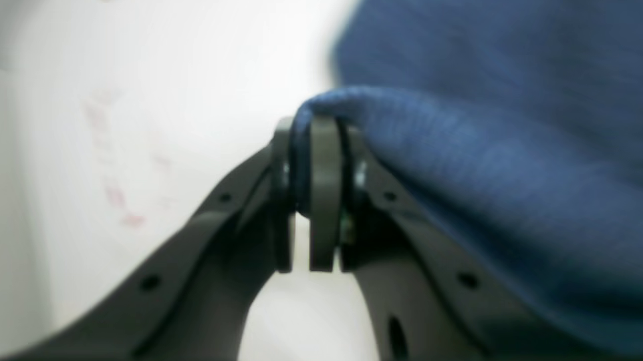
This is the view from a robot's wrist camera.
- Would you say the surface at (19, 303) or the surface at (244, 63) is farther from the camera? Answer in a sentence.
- Measured from the camera, the farther of the surface at (19, 303) and the surface at (244, 63) is the surface at (19, 303).
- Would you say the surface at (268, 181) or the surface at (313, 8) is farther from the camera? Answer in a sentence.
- Measured from the camera, the farther of the surface at (268, 181) and the surface at (313, 8) is the surface at (313, 8).
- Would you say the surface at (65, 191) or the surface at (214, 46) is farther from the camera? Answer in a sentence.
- Measured from the camera, the farther of the surface at (65, 191) and the surface at (214, 46) is the surface at (65, 191).
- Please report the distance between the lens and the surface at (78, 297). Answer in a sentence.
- The surface at (78, 297) is at a depth of 448 millimeters.
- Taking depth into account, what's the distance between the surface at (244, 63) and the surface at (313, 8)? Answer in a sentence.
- Taking depth into account, the surface at (244, 63) and the surface at (313, 8) are 85 millimeters apart.
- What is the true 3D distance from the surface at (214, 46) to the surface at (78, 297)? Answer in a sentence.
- A straight line from the surface at (214, 46) to the surface at (78, 297) would be 352 millimeters long.
